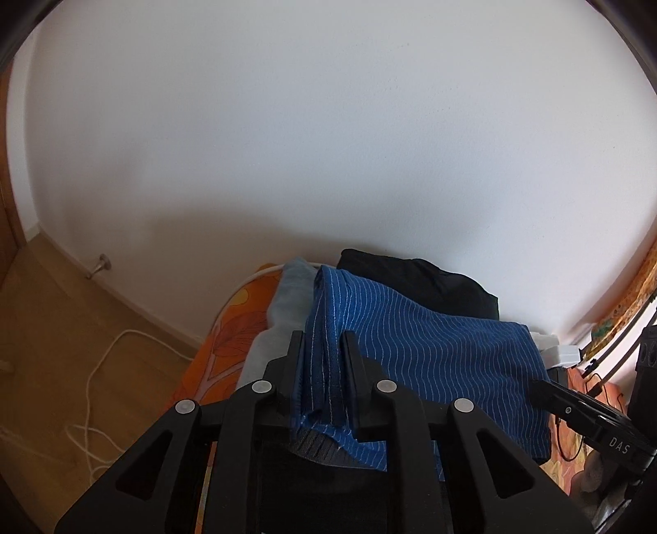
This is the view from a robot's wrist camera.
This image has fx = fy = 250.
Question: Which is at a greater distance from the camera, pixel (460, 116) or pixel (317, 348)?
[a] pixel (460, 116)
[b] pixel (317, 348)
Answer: [a]

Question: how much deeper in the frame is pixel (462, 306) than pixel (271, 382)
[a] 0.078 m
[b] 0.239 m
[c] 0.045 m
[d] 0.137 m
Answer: [d]

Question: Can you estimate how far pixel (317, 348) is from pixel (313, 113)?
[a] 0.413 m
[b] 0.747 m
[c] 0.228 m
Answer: [c]

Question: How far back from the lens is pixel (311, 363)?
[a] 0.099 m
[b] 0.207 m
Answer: [a]

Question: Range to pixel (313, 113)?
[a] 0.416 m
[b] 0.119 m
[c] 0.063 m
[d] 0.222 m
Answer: [d]

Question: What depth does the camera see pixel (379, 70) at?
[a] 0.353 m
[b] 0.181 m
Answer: [b]

